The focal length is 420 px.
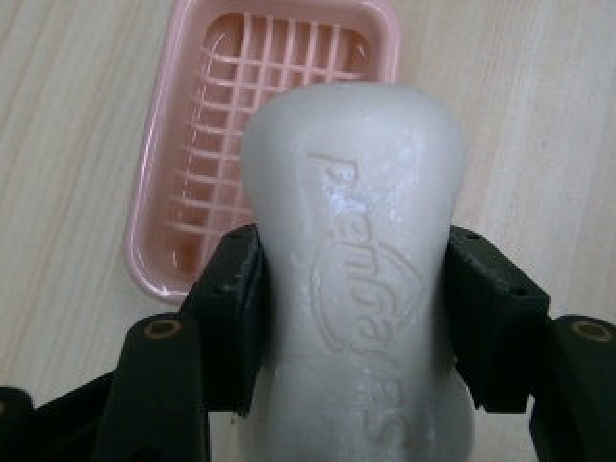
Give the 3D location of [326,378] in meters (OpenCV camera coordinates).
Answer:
(0.003, 0.025, 0.070)

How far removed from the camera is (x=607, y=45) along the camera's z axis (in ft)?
0.57

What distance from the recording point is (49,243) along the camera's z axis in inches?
7.03

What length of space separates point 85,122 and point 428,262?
0.551ft

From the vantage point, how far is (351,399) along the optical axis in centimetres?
6.9

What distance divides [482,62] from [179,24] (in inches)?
4.86

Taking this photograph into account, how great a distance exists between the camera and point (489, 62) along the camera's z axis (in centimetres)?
17.7

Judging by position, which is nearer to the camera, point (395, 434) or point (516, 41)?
point (395, 434)

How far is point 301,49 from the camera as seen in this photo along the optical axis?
167 mm

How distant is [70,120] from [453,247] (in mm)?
174

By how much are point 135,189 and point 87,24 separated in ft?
0.31

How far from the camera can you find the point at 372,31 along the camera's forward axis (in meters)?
0.15

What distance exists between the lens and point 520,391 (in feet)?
0.24

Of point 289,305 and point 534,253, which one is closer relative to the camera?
point 289,305

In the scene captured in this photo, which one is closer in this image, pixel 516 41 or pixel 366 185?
pixel 366 185

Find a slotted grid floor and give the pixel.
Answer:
[233,126]

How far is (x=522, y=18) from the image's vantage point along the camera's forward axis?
0.18 meters

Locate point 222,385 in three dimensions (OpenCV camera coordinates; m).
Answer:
(-0.015, 0.027, 0.072)
